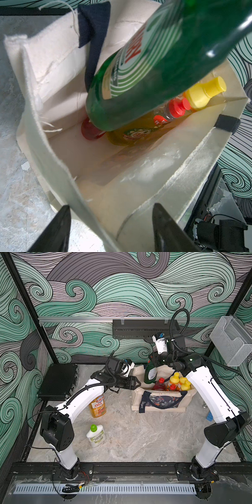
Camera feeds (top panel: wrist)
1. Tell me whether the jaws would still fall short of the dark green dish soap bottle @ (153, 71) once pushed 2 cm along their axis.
Yes
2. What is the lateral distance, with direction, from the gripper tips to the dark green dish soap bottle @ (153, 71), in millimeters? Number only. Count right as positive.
29
